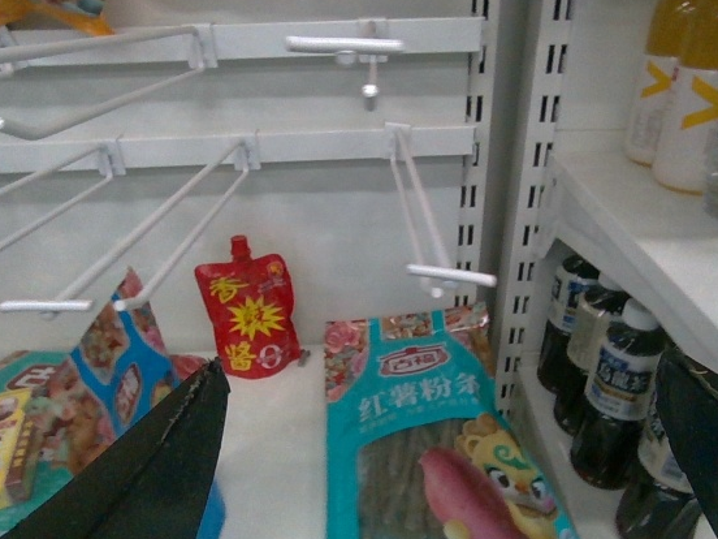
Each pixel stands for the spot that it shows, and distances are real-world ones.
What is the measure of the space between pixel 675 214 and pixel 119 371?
0.430 meters

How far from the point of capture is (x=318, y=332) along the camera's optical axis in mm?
655

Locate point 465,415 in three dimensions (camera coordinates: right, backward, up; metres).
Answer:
(0.098, -0.481, -0.136)

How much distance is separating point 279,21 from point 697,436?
477 mm

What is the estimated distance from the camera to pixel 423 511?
41.0 centimetres

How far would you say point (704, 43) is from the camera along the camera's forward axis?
1.251ft

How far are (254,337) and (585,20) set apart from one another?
472 mm

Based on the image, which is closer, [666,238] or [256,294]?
[666,238]

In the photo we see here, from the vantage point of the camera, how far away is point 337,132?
51.0 centimetres

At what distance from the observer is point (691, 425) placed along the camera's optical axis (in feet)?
0.287

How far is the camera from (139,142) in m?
0.512

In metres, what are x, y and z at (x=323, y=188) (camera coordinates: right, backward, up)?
(-0.038, -0.566, 0.087)

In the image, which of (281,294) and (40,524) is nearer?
(40,524)

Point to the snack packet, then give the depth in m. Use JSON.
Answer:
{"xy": [432, 464], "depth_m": 0.439}

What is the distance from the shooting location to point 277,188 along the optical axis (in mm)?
563

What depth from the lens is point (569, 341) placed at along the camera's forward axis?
560mm

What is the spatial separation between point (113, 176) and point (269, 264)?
17.3cm

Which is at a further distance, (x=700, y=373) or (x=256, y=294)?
(x=256, y=294)
